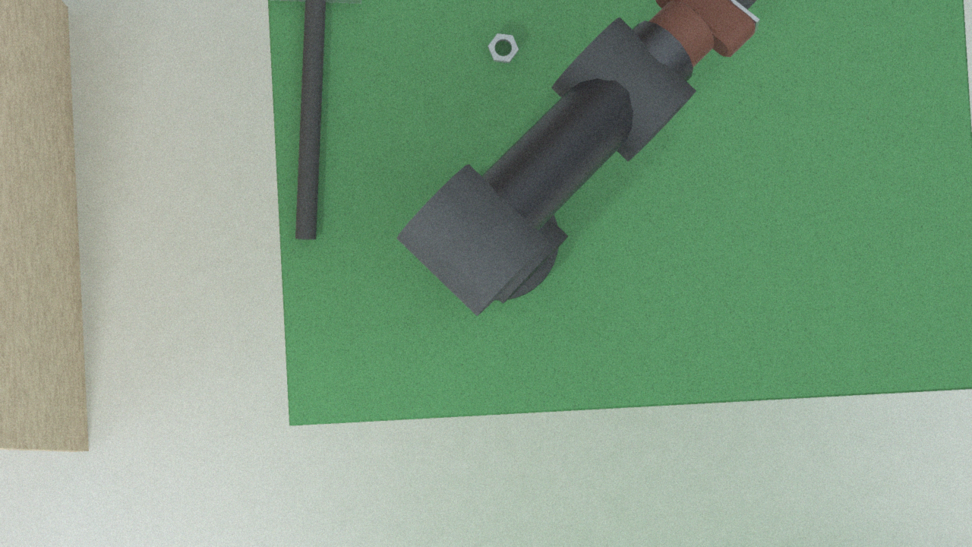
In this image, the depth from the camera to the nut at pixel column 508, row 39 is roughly 4.0 meters.
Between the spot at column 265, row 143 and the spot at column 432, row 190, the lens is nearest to the spot at column 432, row 190.
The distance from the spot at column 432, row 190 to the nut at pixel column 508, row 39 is 0.2 meters.
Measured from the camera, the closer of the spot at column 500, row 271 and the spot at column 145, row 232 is the spot at column 500, row 271.
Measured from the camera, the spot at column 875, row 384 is 4.0 meters away.
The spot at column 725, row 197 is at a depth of 4.1 meters.
